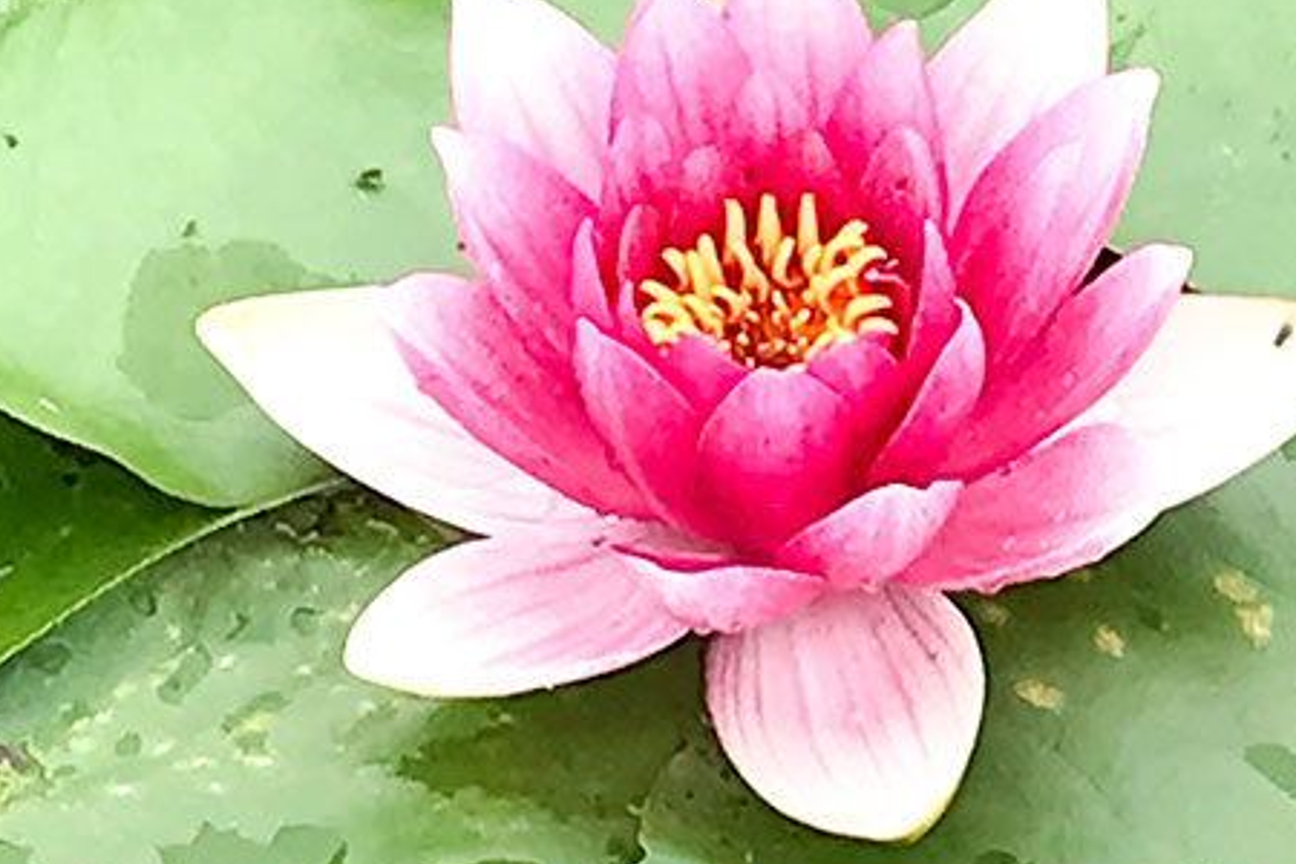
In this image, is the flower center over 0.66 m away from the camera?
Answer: No
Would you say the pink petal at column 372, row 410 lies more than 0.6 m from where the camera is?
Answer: No
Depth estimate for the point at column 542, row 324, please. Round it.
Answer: About 0.38 m
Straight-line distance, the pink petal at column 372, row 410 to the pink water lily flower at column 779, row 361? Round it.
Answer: About 0.05 m
